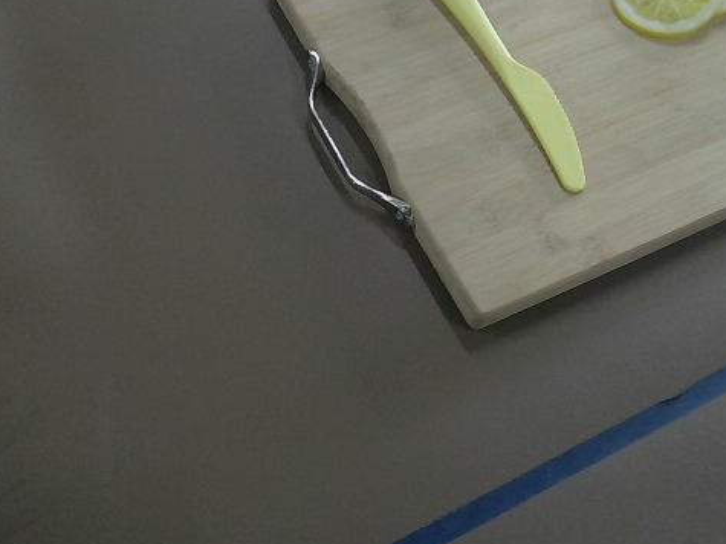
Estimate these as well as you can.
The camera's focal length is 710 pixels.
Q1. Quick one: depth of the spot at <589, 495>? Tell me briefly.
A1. Along the camera's viewing axis, the spot at <589, 495> is 0.302m out.

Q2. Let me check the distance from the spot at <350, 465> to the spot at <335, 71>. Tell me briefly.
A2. The estimated distance from the spot at <335, 71> to the spot at <350, 465> is 0.204m.

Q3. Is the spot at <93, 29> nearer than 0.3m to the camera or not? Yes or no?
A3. no

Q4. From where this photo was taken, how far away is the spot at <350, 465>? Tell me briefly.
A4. From the viewpoint of this photo, the spot at <350, 465> is 0.303m away.

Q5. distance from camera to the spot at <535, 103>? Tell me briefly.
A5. The spot at <535, 103> sits 0.370m from the camera.

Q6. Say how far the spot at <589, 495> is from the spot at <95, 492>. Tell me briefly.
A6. The spot at <589, 495> and the spot at <95, 492> are 0.207m apart.

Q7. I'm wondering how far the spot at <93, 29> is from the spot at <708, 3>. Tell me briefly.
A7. The spot at <93, 29> lies at a distance from the spot at <708, 3> of about 0.345m.

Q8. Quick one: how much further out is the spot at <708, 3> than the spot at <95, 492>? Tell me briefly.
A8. The range offset of the spot at <708, 3> beyond the spot at <95, 492> is 0.106m.

